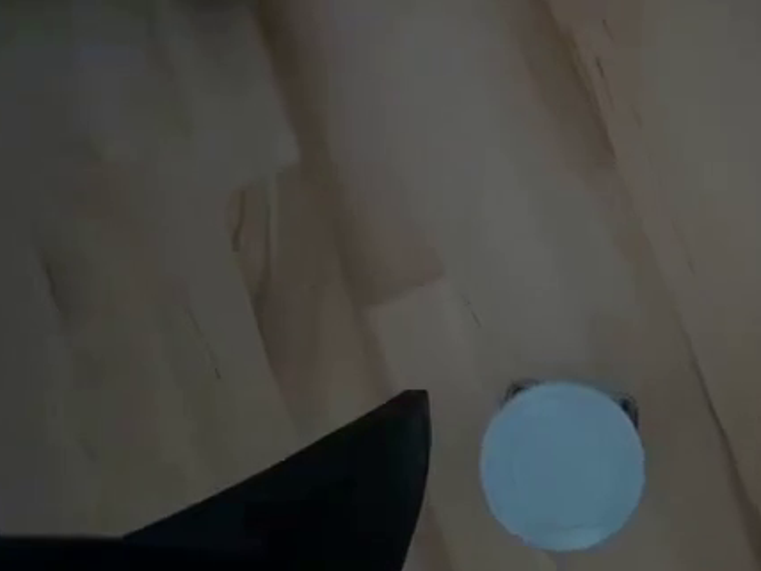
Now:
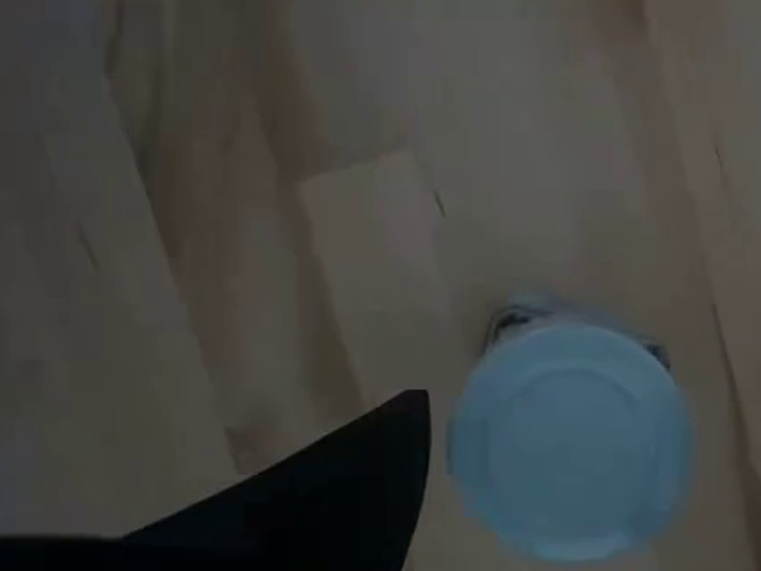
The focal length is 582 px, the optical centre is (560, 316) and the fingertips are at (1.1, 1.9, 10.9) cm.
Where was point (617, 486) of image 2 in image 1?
[594, 487]
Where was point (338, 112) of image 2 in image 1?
[396, 254]
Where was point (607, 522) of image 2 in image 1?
[589, 514]
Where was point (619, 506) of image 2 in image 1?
[596, 501]
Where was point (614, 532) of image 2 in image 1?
[595, 521]
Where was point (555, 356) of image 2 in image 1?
[542, 399]
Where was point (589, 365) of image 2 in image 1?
[566, 404]
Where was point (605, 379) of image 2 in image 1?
[578, 413]
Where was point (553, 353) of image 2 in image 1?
[541, 397]
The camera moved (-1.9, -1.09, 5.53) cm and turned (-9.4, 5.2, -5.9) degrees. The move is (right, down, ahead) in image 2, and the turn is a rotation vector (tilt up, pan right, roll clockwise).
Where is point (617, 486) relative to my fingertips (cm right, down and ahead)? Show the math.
Match in image 1: (594, 487)
Lens distortion: small
Without the rotation = (594, 487) rotated by (9.4, -5.2, 5.9) degrees = (529, 387)
Shift in y = 387 - 486 = -99 px
Pixels from centre = 387 - 316 = 71 px
Depth = (focal length * move down - pixels from centre * move ahead) / shift = (582 * (-1.09) - 71 * 5.53) / (-99) = (-634.38 - 392.63) / (-99) = -1027.01 / (-99) = 10.4 cm
Right of the camera = (x - centre x) * depth / focal length = (617 - 560) * 10.4 / 582 = 1.0 cm
Down from the camera = (y - centre y) * depth / focal length = (486 - 316) * 10.4 / 582 = 3.0 cm
Offset = (right, down, depth) - fingertips = (1.0, 3.0, 10.4) - (1.1, 1.9, 10.9) = (-0.1, 1.1, -0.5) cm
Would closing now pinch that exact spot? yes
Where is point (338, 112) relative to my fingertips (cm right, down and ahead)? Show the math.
Match in image 1: (396, 254)
Lens distortion: small, but the shift is too small to rely on once the turn is undone
Estimated depth ~ 20.4 cm
Right of the camera = (x - centre x) * depth / focal length = (338 - 560) * 20.4 / 582 = -7.8 cm
Down from the camera = (y - centre y) * depth / focal length = (112 - 316) * 20.4 / 582 = -7.2 cm
Offset = (right, down, depth) - fingertips = (-7.8, -7.2, 20.4) - (1.1, 1.9, 10.9) = (-8.9, -9.1, 9.5) cm
Would closing now pinch that exact spot? no
